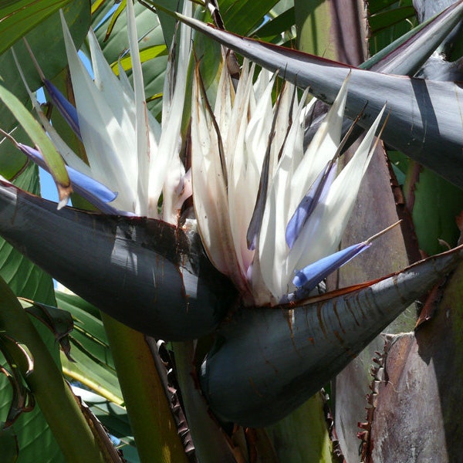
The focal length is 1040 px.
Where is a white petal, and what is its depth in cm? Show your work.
Pixel: (332, 210)
Endpoints: (291, 275), (383, 108)
Apparent span = sqrt((383 - 291)**2 + (275 - 108)**2) = 191 px
Physical span ~ 18.6 cm
Depth = focal length * physical span / apparent span = 1040 * 18.6 / 191 = 101.3 cm
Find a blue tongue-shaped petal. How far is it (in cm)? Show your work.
Pixel: (328, 267)
Endpoints: (283, 298), (399, 221)
Apparent span = sqrt((399 - 283)**2 + (298 - 221)**2) = 139 px
Physical span ~ 13.3 cm
Depth = focal length * physical span / apparent span = 1040 * 13.3 / 139 = 99.5 cm
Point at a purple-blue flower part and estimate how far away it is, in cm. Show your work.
Pixel: (80, 184)
Endpoints: (17, 144), (131, 214)
Apparent span = sqrt((131 - 17)**2 + (214 - 144)**2) = 134 px
Physical span ~ 12.8 cm
Depth = focal length * physical span / apparent span = 1040 * 12.8 / 134 = 99.3 cm
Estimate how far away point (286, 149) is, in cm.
103.7
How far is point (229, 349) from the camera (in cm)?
101.4
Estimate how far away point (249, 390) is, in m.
0.994
